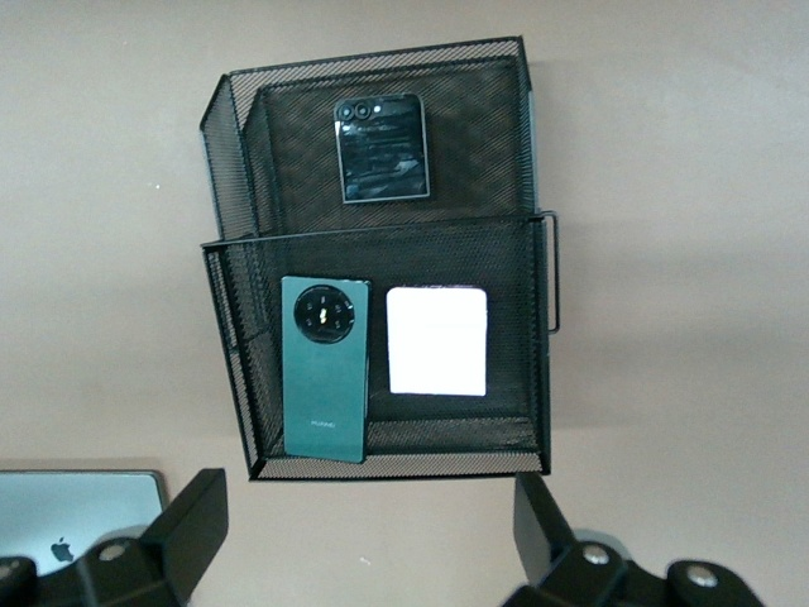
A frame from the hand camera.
the black phone at pixel 381,132 depth value: 0.394 metres
Cam-frame end effector up/down to face the black phone at pixel 381,132: up
